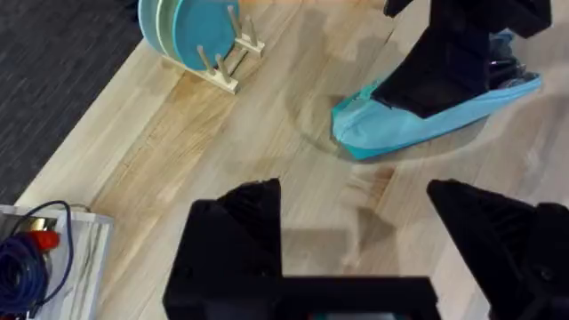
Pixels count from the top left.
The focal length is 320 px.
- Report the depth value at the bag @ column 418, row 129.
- 36.4 cm
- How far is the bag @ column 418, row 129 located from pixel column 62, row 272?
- 43.3 cm
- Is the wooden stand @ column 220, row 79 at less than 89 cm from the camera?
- Yes
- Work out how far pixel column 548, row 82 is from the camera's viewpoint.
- 43.3 cm
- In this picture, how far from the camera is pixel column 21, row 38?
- 155.3 cm
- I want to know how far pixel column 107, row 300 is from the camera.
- 38.6 cm
